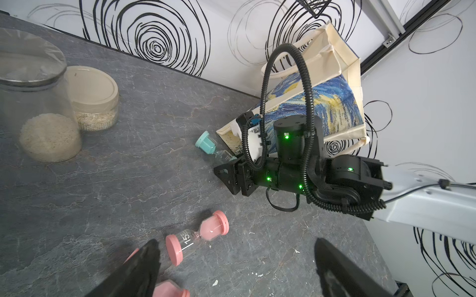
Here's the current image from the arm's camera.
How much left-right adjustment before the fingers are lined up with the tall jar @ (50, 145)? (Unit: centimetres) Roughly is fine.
Just about 26 cm left.
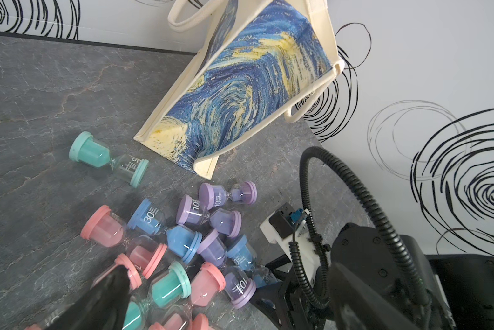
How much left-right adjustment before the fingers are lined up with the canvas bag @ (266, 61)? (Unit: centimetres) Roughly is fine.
Just about 5 cm right.
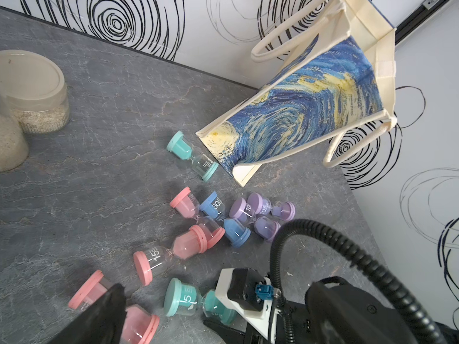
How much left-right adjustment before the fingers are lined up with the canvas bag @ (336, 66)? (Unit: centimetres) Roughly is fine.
Just about 16 cm right.
